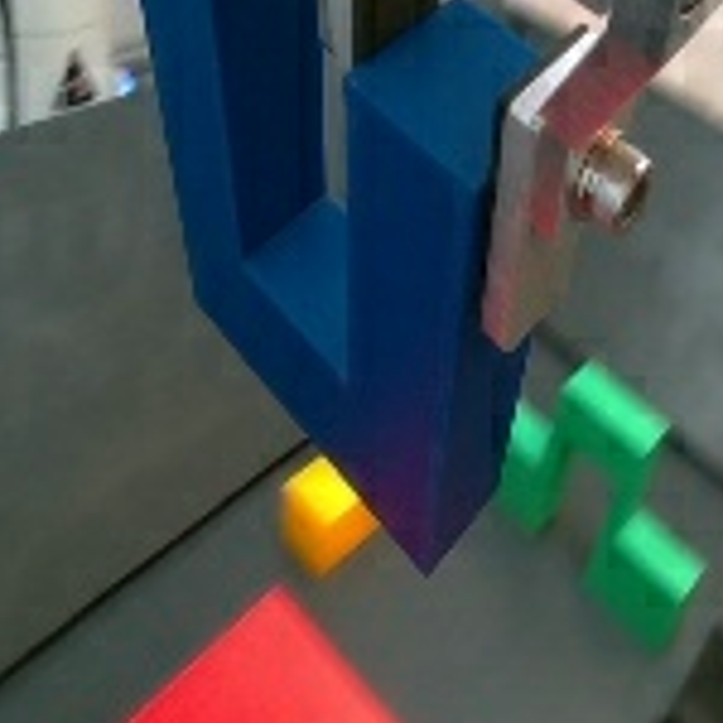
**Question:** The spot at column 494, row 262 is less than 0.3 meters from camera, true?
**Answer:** yes

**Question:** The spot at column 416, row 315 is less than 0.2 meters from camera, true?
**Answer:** yes

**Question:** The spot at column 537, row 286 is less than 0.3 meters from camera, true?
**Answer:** yes

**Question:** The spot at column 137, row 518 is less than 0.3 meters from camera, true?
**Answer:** no

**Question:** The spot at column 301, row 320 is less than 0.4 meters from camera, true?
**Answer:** yes

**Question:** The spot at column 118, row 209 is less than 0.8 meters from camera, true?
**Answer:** yes

